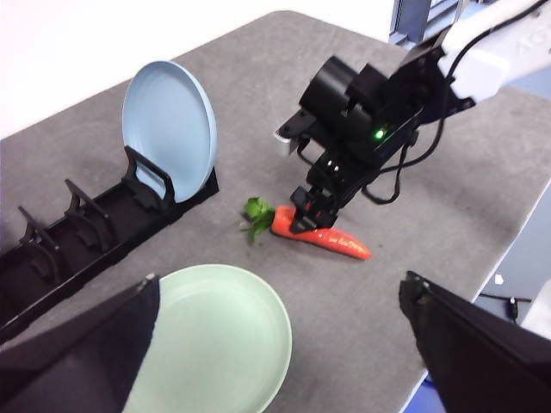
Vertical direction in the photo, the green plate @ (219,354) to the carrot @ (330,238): up.
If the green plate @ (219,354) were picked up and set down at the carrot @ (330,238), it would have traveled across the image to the right.
